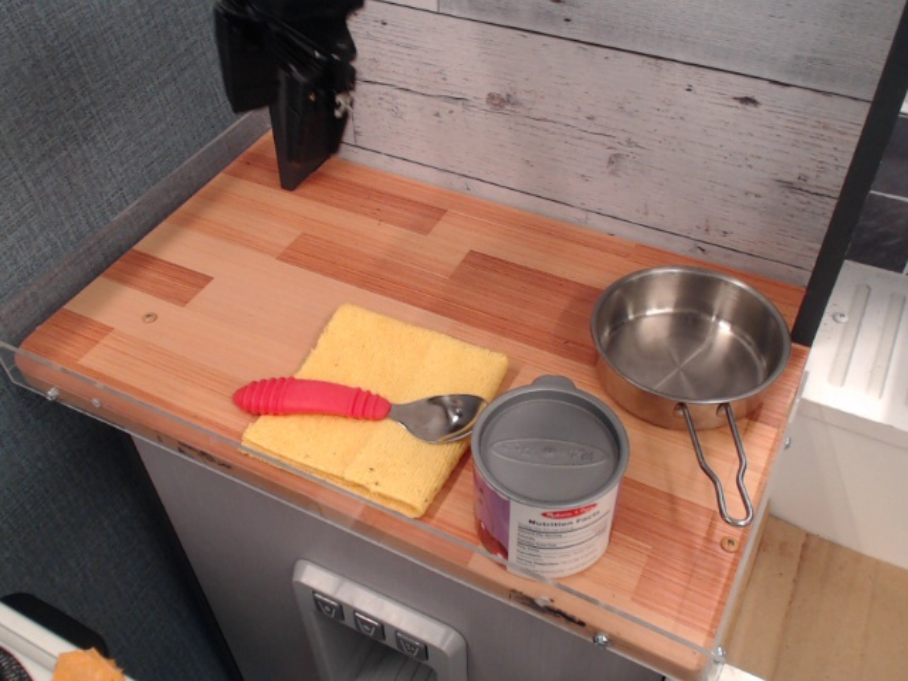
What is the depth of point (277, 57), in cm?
39.6
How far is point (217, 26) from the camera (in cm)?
40.9
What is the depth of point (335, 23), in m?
0.377
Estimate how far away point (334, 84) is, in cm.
37.1
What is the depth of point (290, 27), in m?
0.369
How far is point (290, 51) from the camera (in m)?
0.390
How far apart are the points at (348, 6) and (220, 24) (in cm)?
6.5
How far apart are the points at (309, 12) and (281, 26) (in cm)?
1.6
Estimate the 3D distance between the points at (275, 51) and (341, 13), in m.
0.036
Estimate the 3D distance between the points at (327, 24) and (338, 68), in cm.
2.6
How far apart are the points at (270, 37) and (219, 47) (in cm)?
3.6
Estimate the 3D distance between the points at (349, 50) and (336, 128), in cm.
5.1
